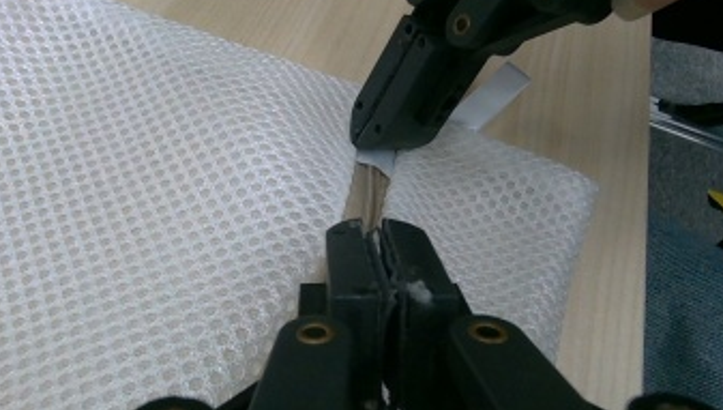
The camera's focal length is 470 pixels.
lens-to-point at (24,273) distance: 4.6 inches.
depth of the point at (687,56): 58.9 inches.
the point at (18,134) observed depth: 5.3 inches.
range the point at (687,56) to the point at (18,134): 70.9 inches.
